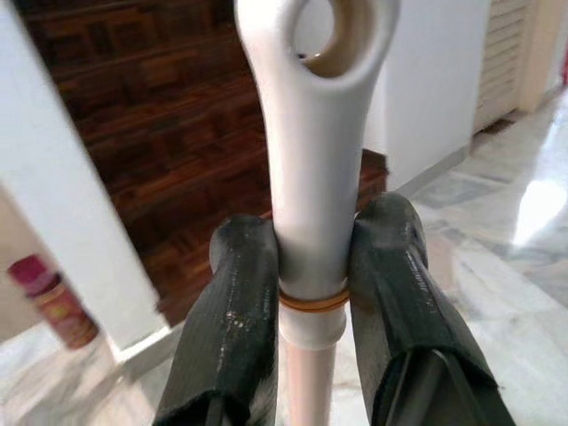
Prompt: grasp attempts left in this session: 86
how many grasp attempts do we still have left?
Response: There are 86 grasp attempts left.

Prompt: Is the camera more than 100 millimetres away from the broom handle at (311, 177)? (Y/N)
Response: N

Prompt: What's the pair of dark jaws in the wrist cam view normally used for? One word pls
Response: Gripping

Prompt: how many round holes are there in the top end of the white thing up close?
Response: There is one hole in it.

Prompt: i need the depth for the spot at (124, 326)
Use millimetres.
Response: 906

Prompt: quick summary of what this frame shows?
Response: A white handle-like piece with a hanging hole sits between two dark gripper fingers, with brown wooden steps, white walls and a shiny marble-look floor blurred behind it.

